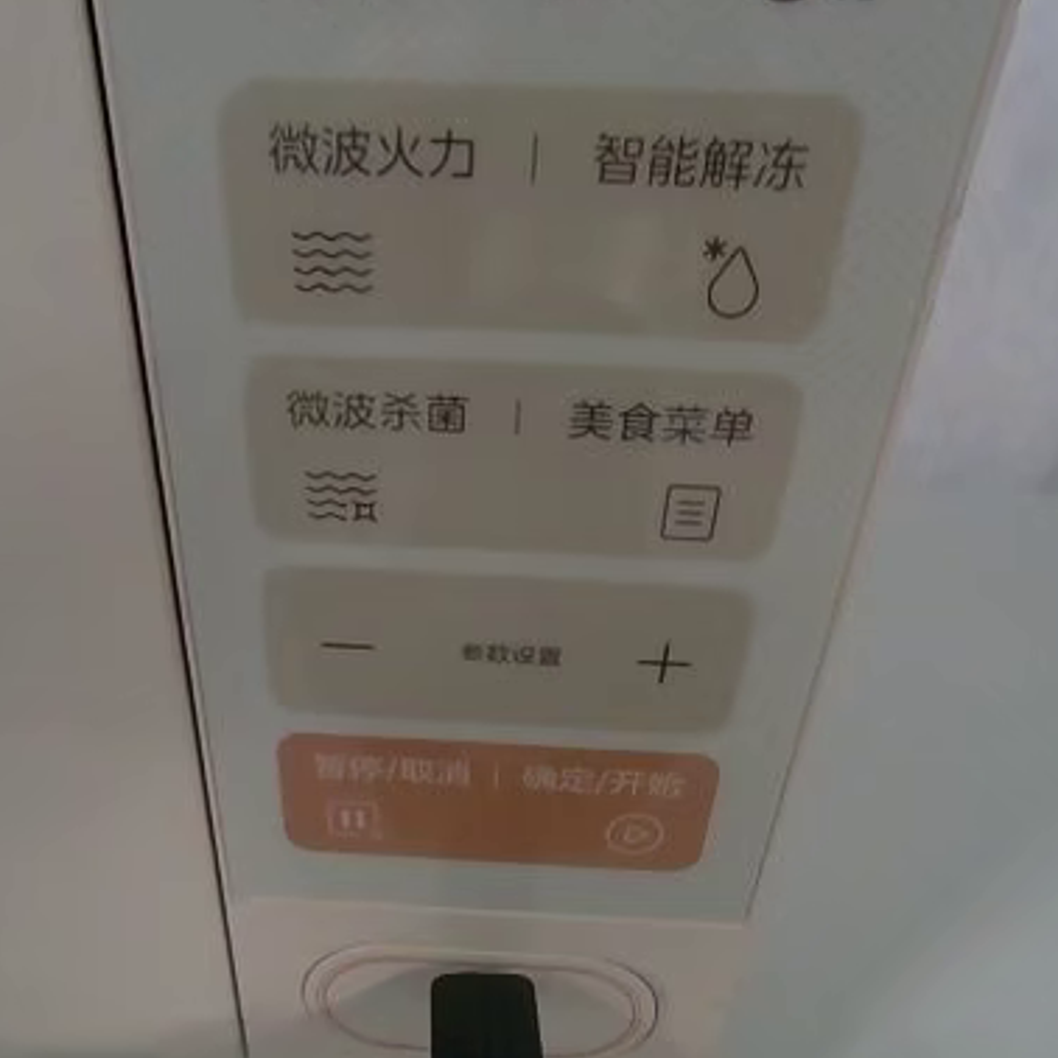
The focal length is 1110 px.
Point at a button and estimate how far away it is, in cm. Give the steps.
Location: (382, 645)
Opposite edges: (270, 639), (739, 663)
Size in the image = √((739 − 270)² + (663 − 639)²) = 470 px
Physical size ≈ 5.7 cm
Depth = focal length × physical size / size in the image = 1110 × 5.7 / 470 = 13.5 cm
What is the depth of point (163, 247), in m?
0.107
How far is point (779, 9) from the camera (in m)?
0.092
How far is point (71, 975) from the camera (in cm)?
18.4
